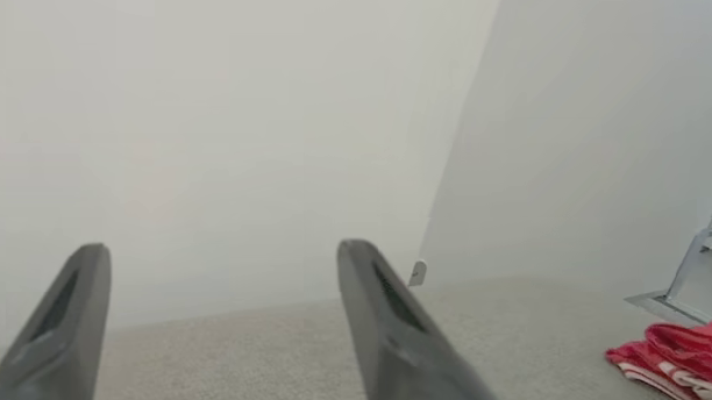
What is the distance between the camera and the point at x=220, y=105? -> 20.3 in.
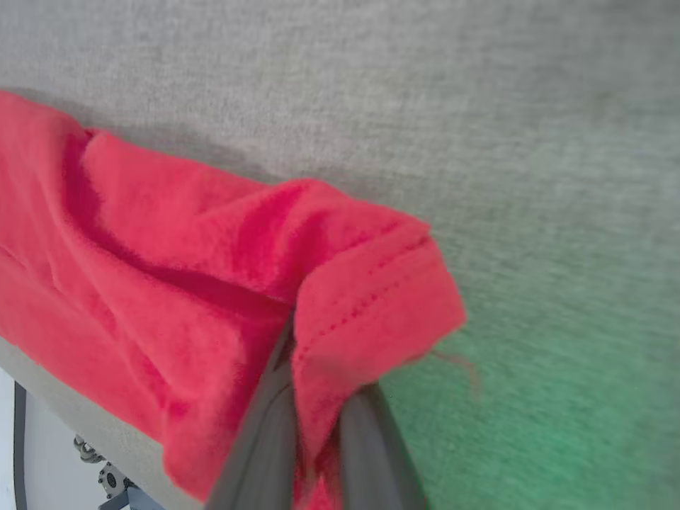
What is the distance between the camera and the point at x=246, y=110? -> 4.6 in.
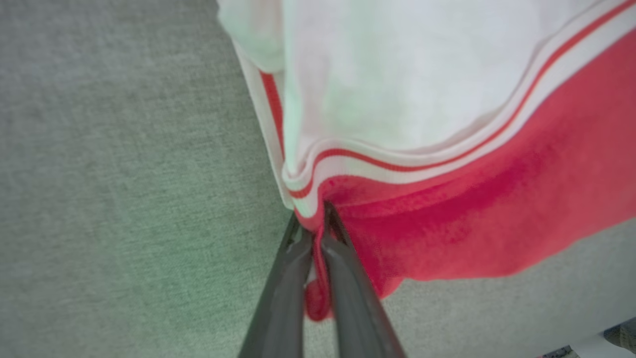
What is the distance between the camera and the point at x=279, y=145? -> 3.3 in.
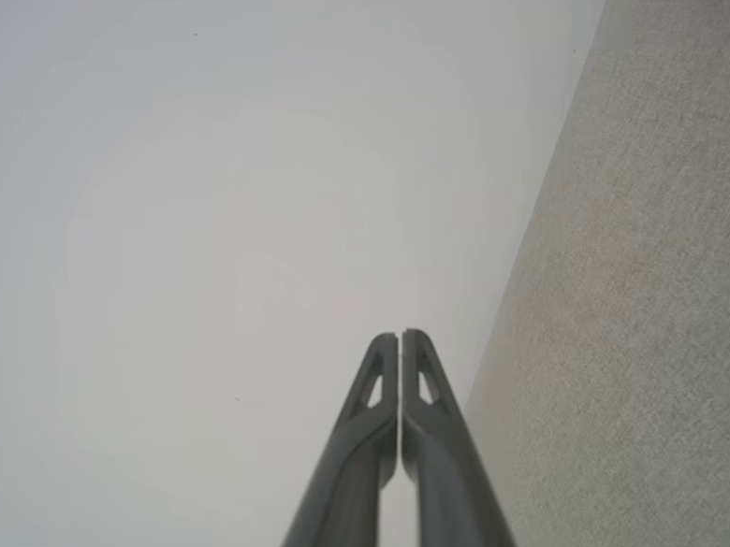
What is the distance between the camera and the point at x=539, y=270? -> 14.0 in.
